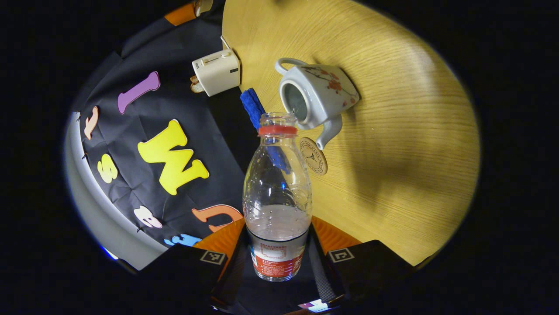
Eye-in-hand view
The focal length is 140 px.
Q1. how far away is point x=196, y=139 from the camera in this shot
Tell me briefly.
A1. Its depth is about 576 millimetres.

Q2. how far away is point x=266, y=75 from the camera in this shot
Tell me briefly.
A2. Its depth is about 271 millimetres.

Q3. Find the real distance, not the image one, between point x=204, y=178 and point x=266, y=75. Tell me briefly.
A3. roughly 594 millimetres

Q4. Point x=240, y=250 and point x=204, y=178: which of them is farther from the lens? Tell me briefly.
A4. point x=204, y=178

